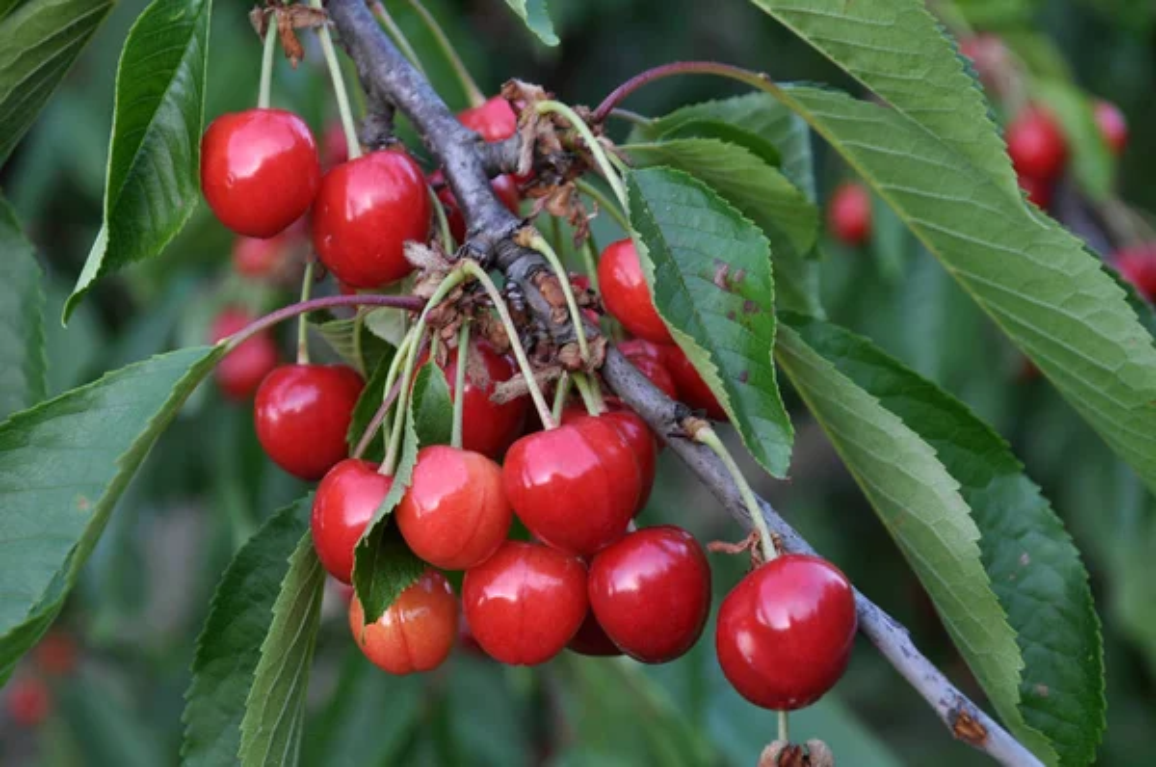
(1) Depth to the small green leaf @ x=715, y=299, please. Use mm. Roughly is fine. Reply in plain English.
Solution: I'd say 300 mm.
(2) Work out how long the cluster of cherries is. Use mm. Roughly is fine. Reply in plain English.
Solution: Maybe 122 mm.
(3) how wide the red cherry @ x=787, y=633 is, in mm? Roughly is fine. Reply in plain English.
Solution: About 20 mm.
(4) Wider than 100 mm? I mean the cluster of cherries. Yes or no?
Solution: No.
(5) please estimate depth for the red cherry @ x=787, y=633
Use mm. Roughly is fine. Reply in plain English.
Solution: Roughly 283 mm.
